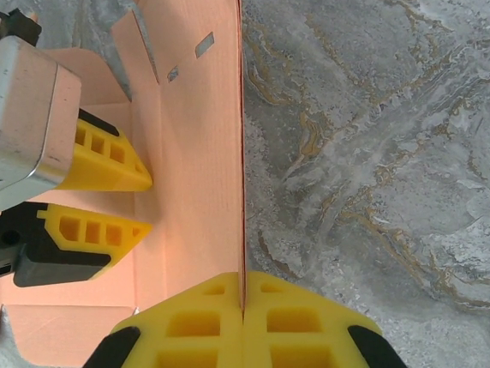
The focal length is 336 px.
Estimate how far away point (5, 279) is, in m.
0.237
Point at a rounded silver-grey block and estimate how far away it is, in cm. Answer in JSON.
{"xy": [11, 120], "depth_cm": 8.6}
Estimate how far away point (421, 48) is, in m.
0.212
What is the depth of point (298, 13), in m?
0.221
